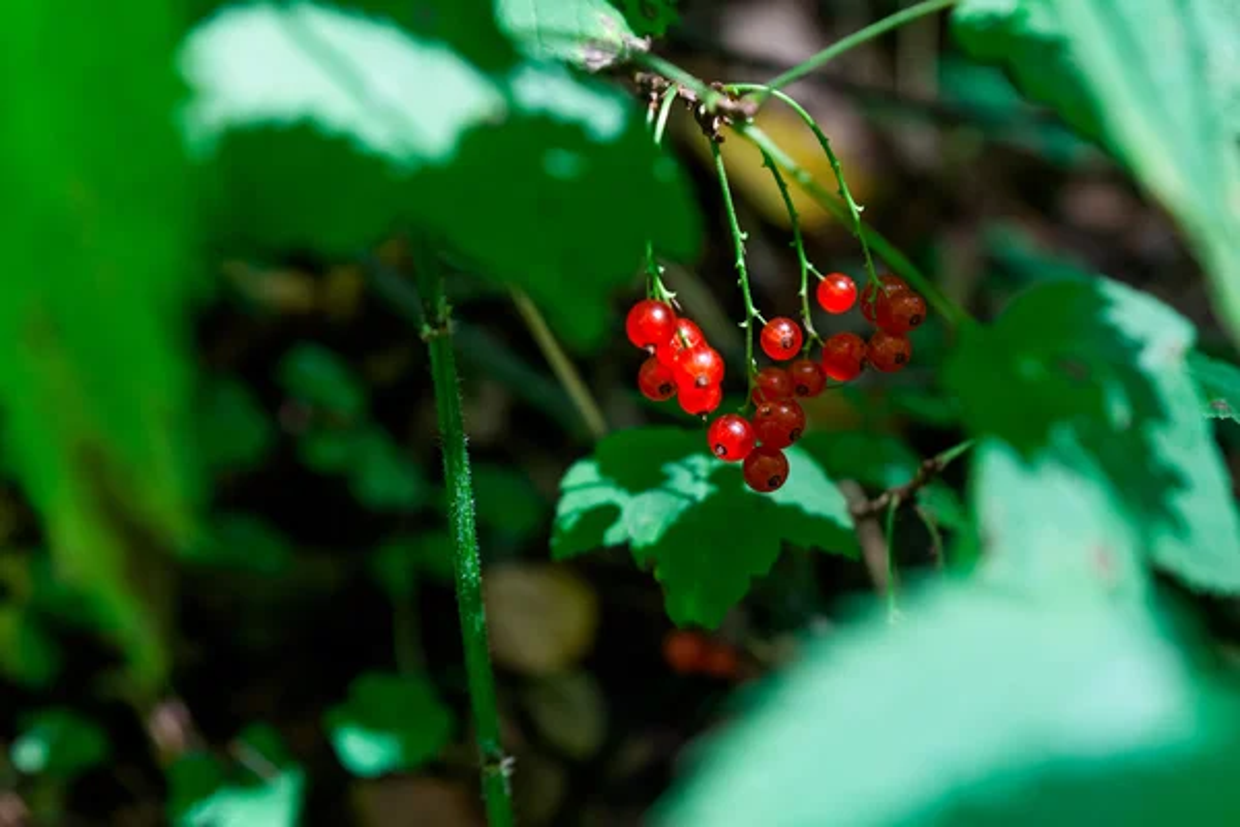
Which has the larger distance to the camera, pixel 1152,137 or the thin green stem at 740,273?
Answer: thin green stem at 740,273
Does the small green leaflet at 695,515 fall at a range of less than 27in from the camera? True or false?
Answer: True.
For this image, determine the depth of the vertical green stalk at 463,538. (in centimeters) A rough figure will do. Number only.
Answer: 28
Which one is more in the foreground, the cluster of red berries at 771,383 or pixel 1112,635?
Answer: pixel 1112,635
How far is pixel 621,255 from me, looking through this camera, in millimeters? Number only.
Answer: 199
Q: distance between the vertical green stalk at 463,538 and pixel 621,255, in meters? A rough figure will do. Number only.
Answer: 0.09
